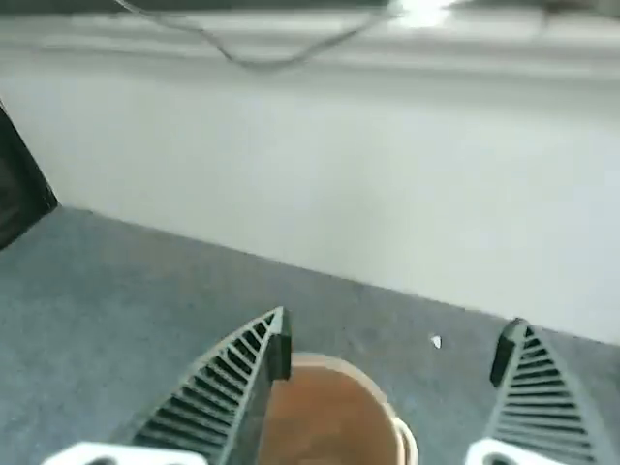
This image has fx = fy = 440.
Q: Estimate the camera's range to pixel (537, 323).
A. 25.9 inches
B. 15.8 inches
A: B
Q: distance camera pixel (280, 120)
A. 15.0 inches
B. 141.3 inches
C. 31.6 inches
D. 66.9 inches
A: A
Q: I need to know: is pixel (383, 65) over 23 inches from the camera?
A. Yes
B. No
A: B
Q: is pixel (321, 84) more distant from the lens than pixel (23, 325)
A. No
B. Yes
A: A
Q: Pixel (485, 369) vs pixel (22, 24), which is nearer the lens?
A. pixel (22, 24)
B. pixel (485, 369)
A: B
